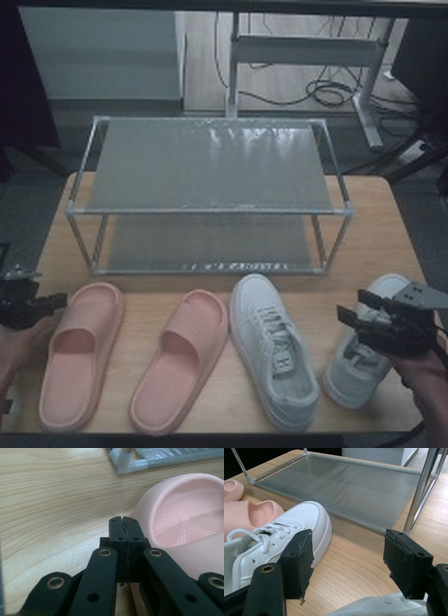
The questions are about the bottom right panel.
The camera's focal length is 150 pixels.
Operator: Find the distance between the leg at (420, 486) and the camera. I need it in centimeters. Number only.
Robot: 18.6
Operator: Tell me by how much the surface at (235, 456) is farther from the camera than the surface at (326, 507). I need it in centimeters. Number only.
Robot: 7.4
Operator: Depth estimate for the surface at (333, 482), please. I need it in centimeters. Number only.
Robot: 42.8
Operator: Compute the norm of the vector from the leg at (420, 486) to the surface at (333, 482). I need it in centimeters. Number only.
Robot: 27.9
